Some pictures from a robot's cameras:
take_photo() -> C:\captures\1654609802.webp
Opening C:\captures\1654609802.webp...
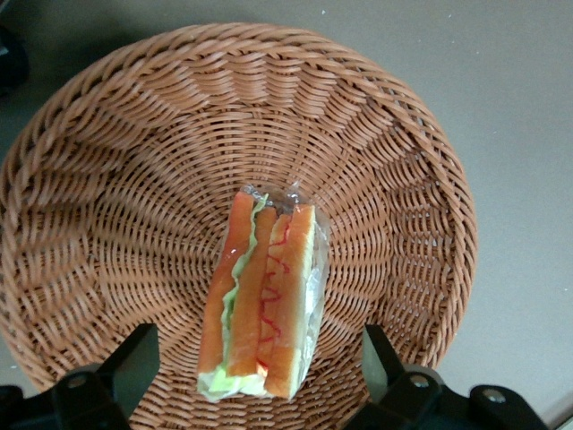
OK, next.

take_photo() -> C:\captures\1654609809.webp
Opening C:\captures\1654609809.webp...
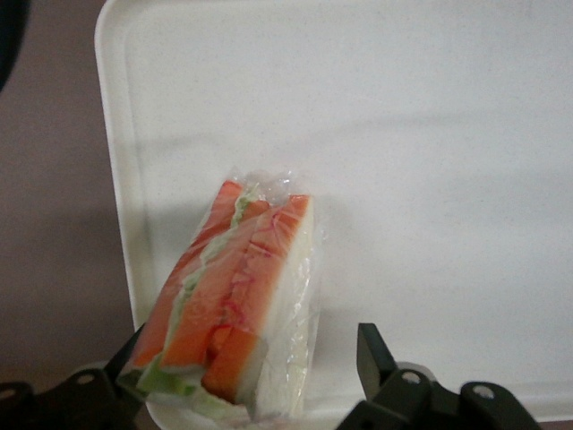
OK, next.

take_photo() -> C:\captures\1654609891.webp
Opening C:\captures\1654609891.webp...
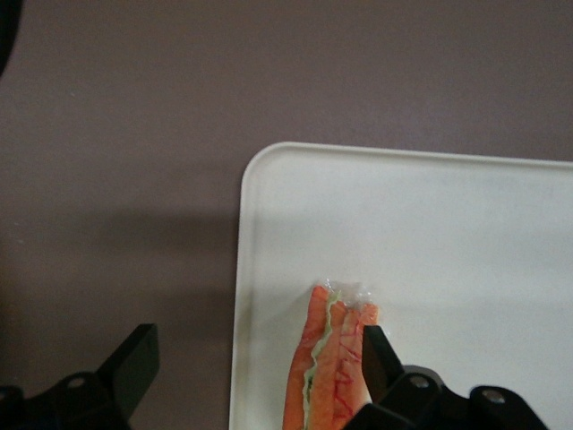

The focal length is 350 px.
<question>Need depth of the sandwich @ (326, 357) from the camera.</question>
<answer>20.9 cm.</answer>
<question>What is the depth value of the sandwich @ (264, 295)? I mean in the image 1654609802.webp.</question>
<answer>16.6 cm.</answer>
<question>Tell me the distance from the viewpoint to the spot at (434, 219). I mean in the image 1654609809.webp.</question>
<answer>20.8 cm.</answer>
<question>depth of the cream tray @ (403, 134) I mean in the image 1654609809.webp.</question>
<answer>19.9 cm.</answer>
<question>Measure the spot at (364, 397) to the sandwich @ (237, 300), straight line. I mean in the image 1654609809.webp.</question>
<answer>14.8 cm.</answer>
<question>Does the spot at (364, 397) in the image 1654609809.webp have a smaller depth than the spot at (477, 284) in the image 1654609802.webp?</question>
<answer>Yes.</answer>
